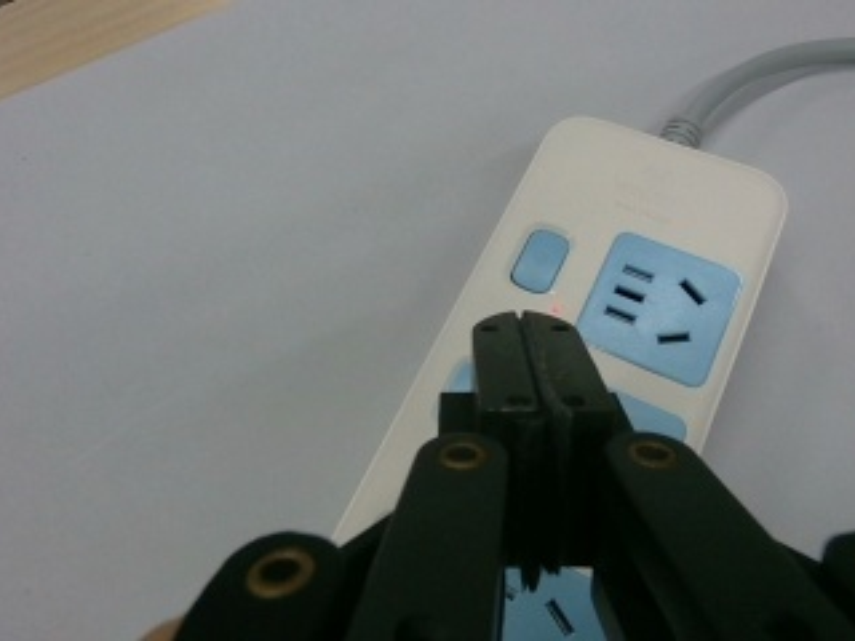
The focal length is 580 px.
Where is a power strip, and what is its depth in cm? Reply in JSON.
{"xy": [631, 244], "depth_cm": 15.5}
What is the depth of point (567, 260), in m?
0.16
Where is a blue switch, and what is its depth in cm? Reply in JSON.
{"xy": [541, 260], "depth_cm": 15.7}
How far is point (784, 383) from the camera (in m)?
0.17
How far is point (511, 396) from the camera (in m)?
0.08
